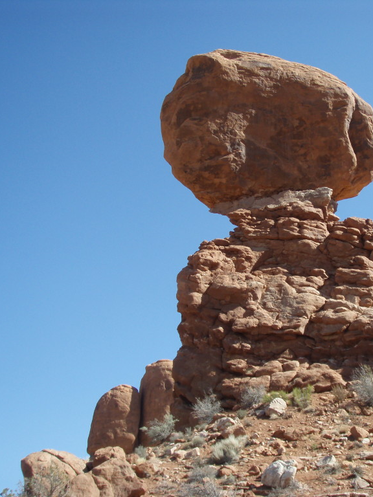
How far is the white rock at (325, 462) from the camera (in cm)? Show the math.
Opposite edges: (316, 464), (337, 461)
Actual span ~ 32.5 cm
Span in the image = sqrt((337 - 316)**2 + (464 - 461)**2) = 21 px
Focal length ~ 640 px
Depth = focal length * actual span / span in the image = 640 * 32.5 / 21 = 990.5 cm
